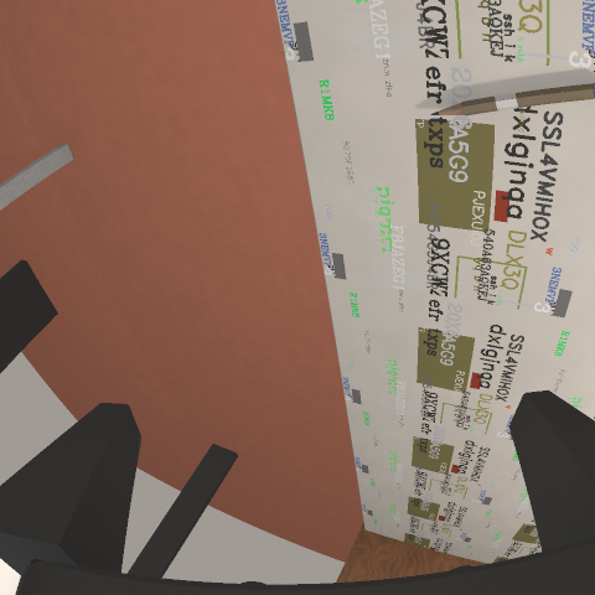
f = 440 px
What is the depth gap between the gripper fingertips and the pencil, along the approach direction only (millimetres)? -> about 182 millimetres
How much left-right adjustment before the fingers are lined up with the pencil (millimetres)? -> 140 millimetres right
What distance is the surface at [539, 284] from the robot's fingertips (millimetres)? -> about 287 millimetres
